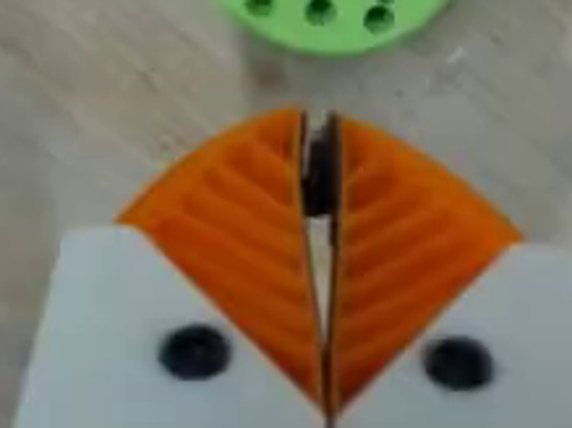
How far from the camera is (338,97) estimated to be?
0.34m

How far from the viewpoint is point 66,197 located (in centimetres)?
35.8

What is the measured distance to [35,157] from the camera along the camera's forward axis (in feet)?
1.15

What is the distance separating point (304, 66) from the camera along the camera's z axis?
0.33m

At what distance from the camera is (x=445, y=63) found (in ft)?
1.08

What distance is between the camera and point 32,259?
37.3 centimetres

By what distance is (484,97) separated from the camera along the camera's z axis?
0.34m

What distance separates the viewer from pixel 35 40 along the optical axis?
0.33 m
